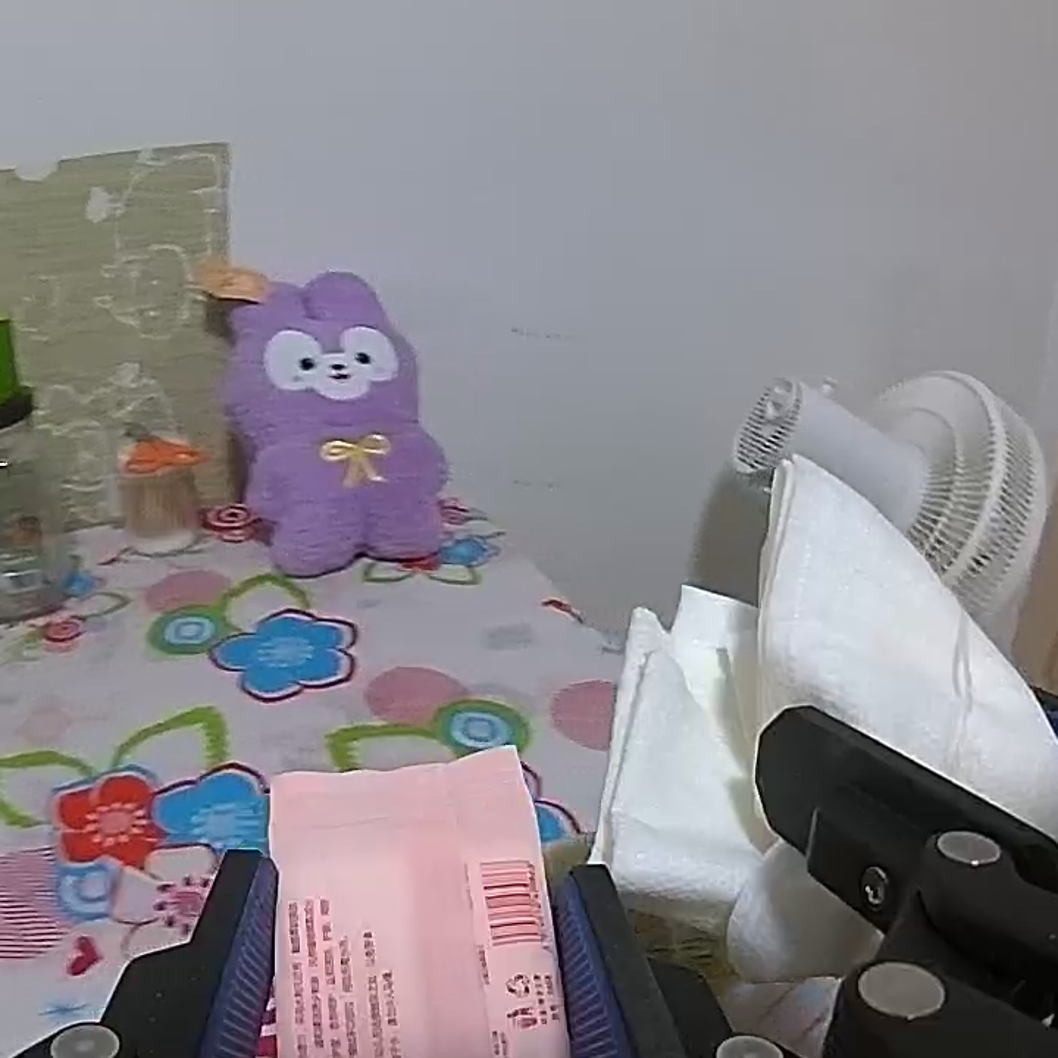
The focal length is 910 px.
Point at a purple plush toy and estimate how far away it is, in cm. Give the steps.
Position in the image: (322, 373)
Opposite edges: (246, 443), (416, 404)
Apparent size = sqrt((416 - 246)**2 + (443 - 404)**2) = 174 px
Actual size ~ 11.9 cm
Distance from the camera = focal length * actual size / apparent size = 910 * 11.9 / 174 = 62.2 cm
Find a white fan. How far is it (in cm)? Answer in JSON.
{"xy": [942, 453], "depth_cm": 66.6}
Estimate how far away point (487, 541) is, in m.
0.636
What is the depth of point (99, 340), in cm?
61.7
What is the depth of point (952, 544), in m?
0.626
